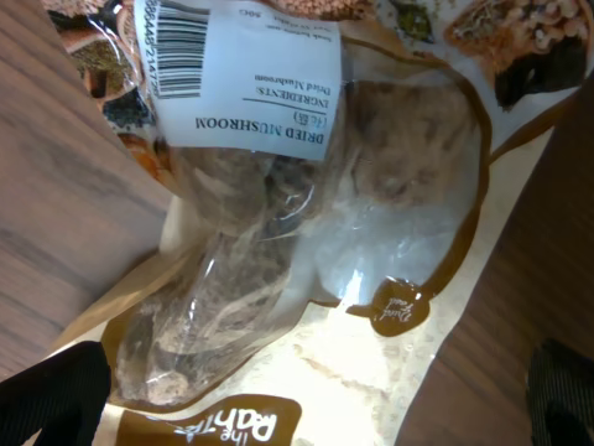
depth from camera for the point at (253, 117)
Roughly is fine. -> Approx. 4 inches.
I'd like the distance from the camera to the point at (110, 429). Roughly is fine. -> Approx. 6 inches.
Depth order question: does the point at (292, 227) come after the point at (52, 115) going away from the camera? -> No.
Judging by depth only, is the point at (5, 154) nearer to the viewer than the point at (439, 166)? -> No.
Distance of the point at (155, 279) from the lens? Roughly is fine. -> Approx. 5 inches.
